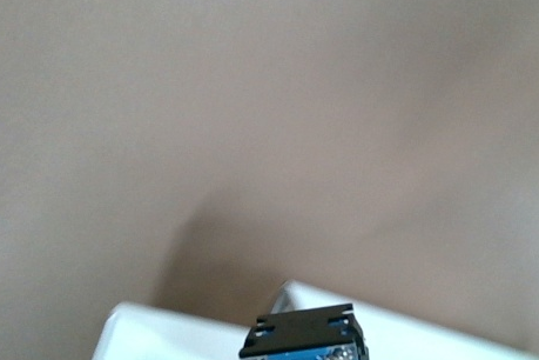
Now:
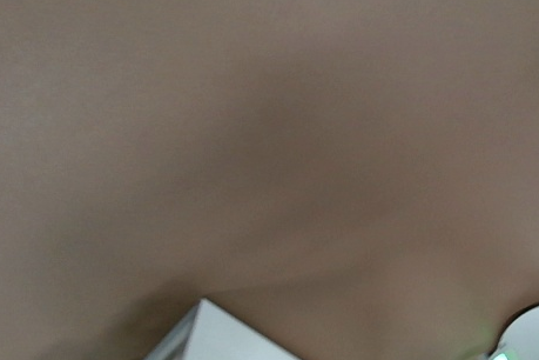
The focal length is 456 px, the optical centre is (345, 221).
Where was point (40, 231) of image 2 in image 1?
[13, 260]
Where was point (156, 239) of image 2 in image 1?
[200, 210]
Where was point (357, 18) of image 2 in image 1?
out of view
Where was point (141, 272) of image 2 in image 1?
[191, 273]
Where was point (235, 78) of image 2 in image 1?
out of view
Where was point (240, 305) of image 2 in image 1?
[342, 273]
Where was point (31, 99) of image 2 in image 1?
out of view
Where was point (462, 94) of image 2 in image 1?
out of view
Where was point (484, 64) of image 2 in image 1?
out of view
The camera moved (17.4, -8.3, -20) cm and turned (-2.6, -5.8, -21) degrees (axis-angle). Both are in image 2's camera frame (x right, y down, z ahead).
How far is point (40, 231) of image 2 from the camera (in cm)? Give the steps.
Match in image 1: (13, 260)
Lens distortion: small
Corrected for the turn = (13, 260) rotated by (2.6, 5.8, 21) degrees = (88, 132)
Parallax in y = 132 - 231 = -99 px
Pixels from centre = 132 - 221 = -89 px
Depth = (focal length · move down - pixels from centre · move ahead) / parallax = (456 · (-8.3) - (-89) · (-20)) / (-99) = (-3784.8 - 1780) / (-99) = -5564.8 / (-99) = 56.2 cm
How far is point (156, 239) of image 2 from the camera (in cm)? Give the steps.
Match in image 1: (200, 210)
Lens distortion: small
Corrected for the turn = (200, 210) rotated by (2.6, 5.8, 21) degrees = (265, 148)
Parallax in x = 265 - 156 = 109 px
Pixels from centre = 265 - 345 = -80 px
Depth = (focal length · move right - pixels from centre · move ahead) / parallax = (456 · 17.4 - (-80) · (-20)) / 109 = (7934.4 - 1600) / 109 = 6334.4 / 109 = 58.1 cm
